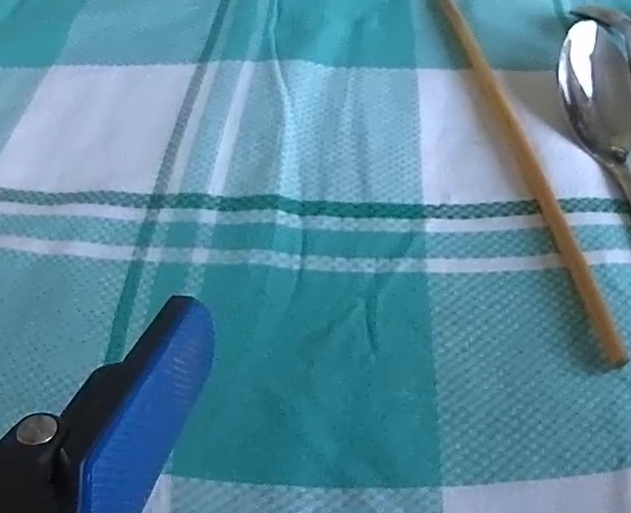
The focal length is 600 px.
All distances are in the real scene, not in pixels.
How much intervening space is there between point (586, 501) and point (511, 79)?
17.5 centimetres

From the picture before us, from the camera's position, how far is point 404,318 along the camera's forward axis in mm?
182

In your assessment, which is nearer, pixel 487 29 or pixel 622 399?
pixel 622 399

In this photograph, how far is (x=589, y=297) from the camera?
0.176m

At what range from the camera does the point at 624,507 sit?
5.54 inches

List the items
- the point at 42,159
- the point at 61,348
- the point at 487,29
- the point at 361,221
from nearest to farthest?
the point at 61,348 → the point at 361,221 → the point at 42,159 → the point at 487,29

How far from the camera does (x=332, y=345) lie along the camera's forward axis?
0.585ft

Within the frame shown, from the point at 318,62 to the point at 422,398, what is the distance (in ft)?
0.502

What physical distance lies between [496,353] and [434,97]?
11.5 centimetres

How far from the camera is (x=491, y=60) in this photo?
9.75 inches

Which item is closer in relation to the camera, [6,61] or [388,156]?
[388,156]

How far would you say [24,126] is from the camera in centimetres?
23.9

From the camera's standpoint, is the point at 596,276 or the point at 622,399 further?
the point at 596,276

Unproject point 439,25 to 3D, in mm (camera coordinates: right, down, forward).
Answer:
(57, -108, 265)

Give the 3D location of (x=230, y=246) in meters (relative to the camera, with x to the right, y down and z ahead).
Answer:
(-0.028, -0.003, 0.200)

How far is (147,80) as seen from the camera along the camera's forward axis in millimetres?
251

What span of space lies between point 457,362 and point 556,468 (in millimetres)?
43

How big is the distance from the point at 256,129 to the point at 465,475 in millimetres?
147

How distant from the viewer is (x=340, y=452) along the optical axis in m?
0.160

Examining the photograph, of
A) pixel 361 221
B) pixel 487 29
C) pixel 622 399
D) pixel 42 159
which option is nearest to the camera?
pixel 622 399

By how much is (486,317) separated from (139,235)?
11.8 cm

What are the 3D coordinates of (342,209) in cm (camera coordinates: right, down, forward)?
(0.9, -1.6, 20.7)

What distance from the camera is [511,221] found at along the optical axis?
0.654 ft
